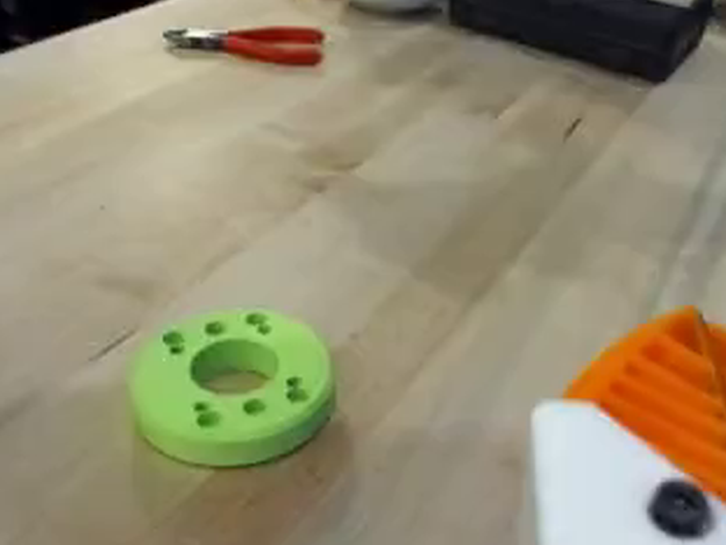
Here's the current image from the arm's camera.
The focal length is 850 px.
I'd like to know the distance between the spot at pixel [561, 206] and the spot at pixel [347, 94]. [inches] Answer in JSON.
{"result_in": 8.7}
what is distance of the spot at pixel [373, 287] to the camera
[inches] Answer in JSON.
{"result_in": 19.0}
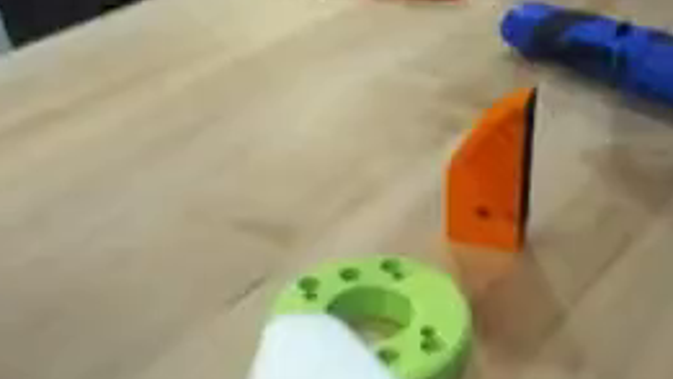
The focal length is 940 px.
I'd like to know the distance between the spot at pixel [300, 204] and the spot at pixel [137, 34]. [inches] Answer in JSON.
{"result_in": 10.4}
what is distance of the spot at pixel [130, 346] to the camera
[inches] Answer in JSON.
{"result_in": 17.2}
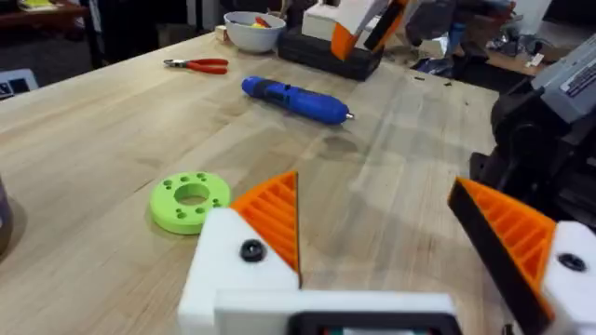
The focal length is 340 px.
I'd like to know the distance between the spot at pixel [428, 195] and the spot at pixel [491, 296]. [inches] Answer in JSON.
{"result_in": 6.1}
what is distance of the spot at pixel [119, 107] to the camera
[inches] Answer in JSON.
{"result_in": 21.9}
